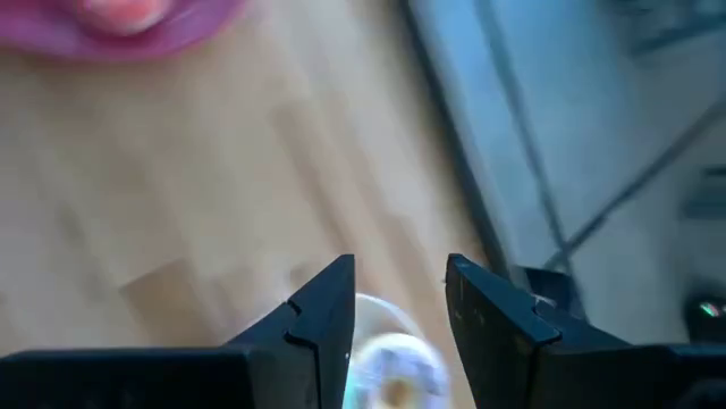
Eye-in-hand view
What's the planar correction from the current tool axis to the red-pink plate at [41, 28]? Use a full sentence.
Relative to where the gripper currently aims, the red-pink plate lies 176 mm to the left and 75 mm up.

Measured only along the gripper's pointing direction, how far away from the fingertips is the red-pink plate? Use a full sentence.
To be level with the red-pink plate, the gripper must still advance 108 mm.

